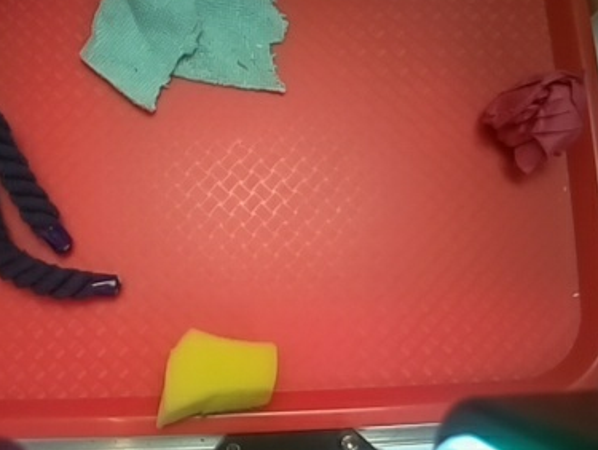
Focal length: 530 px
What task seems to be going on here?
A gripper seems to be picking up or sorting assorted items on a tray, though it isn't clearly holding any of them.
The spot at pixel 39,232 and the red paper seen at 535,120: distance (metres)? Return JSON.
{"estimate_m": 0.267}
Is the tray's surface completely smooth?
No, it has a woven-looking raised texture.
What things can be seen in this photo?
Red tray, green cloth, dark rope, yellow piece, crumpled red item
